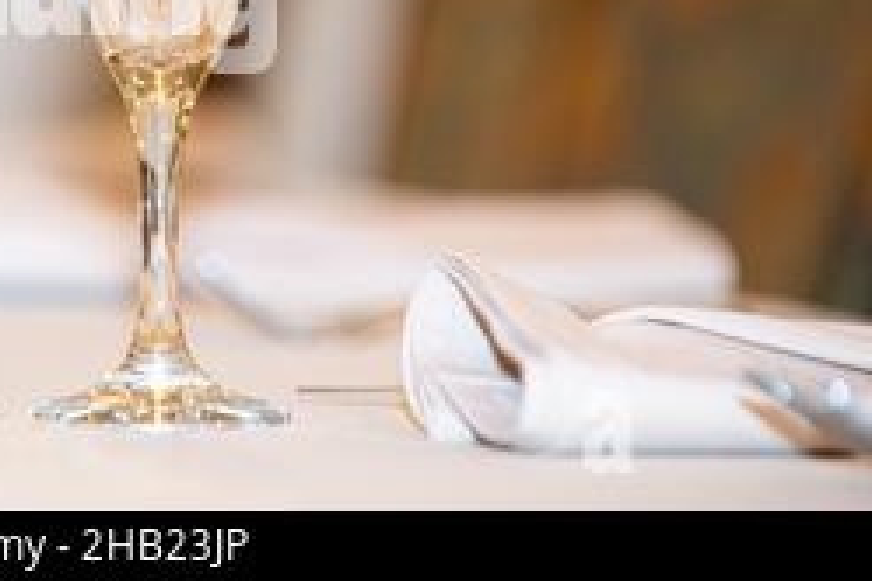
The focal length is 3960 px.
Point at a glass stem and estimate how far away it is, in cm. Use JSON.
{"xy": [159, 236], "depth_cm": 100.5}
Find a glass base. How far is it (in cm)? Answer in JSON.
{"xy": [159, 404], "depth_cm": 100.5}
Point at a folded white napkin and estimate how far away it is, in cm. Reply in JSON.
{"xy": [474, 225], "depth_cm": 139.2}
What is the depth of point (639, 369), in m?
0.947
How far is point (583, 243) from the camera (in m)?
1.340
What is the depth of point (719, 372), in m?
0.957
